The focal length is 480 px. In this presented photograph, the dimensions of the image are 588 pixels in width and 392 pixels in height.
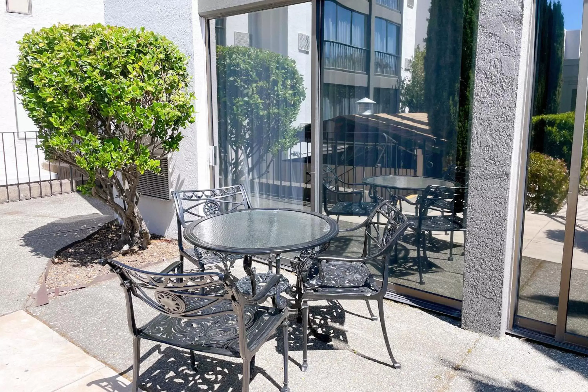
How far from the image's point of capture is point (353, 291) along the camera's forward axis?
291 centimetres

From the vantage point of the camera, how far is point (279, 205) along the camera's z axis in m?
4.81

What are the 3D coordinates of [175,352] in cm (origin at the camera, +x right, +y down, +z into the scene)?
(-77, 102, 312)

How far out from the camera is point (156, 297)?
7.25 ft

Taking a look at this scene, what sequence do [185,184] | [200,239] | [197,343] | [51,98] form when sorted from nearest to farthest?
1. [197,343]
2. [200,239]
3. [51,98]
4. [185,184]

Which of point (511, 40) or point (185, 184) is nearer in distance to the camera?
point (511, 40)

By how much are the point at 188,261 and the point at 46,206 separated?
13.3 feet

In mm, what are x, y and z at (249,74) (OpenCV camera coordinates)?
(-449, -1215, 4789)

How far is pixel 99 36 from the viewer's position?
14.1ft

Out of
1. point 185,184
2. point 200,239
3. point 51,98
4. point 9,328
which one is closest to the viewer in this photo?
point 200,239

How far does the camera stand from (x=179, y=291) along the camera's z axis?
7.13ft

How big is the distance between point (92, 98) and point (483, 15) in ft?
10.9

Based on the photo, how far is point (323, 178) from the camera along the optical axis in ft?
14.2

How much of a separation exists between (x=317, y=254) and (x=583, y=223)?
5.52ft

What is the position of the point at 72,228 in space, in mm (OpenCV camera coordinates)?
(-2970, 435, 6402)

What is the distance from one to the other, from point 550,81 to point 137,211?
4.04 meters

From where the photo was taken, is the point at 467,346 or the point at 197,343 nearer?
the point at 197,343

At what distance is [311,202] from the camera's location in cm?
444

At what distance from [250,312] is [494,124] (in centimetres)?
193

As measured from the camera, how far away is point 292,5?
14.1 feet

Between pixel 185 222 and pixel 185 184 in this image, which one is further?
pixel 185 184

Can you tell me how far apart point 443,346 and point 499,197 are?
1049 millimetres

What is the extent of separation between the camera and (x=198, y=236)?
302 cm
